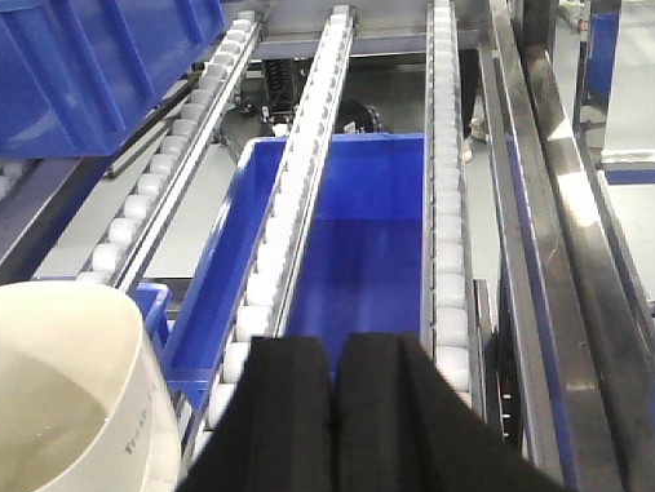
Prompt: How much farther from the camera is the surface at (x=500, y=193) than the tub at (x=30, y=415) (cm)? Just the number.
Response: 13.4

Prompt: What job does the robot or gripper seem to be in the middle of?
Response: Possibly handling items at a roller rack

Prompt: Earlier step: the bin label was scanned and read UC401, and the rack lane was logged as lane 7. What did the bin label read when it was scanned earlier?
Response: UC401

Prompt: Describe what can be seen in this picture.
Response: Dark gripper fingers point toward metal rails lined with white rollers, with blue plastic bins below and at the upper left, and a cream-colored rounded object with writing on it at the lower left.

